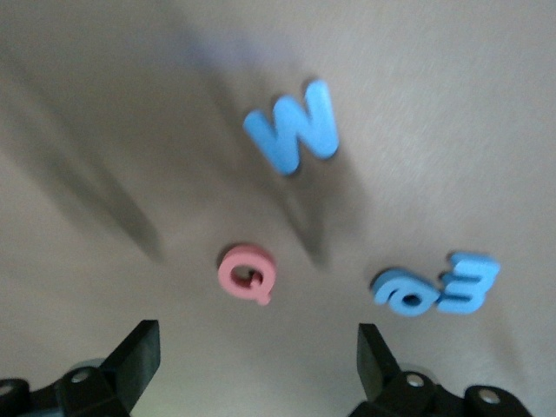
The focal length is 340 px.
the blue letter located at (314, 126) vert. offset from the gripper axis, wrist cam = 10.1cm up.
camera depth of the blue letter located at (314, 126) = 14.5cm.
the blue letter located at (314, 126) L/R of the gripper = Right.
